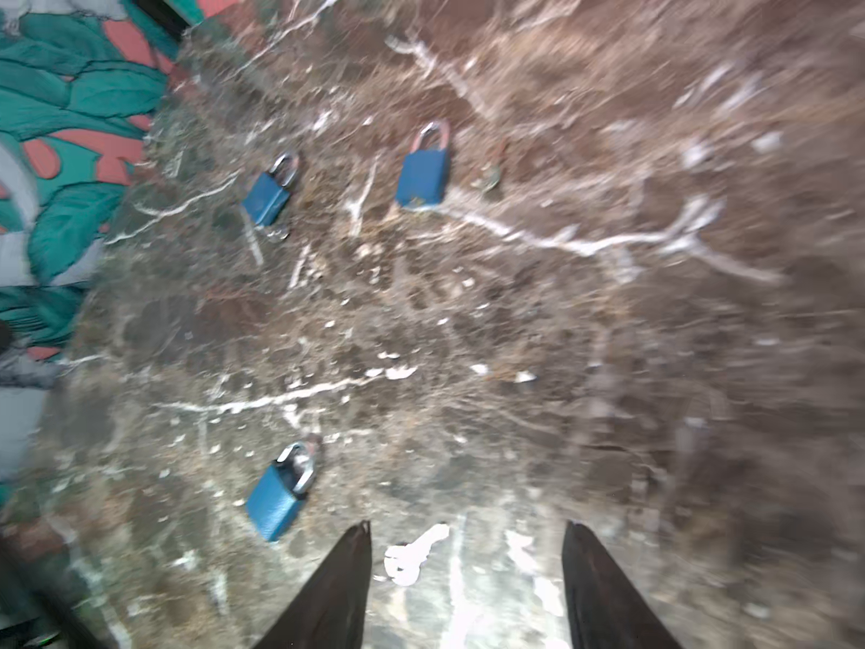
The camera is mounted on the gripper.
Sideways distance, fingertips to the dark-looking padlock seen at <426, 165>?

2.4cm to the left

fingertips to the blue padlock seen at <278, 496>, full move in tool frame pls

12.3cm to the left, 11.3cm down, 11.4cm forward

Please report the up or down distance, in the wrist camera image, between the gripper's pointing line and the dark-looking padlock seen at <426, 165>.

7.2cm up

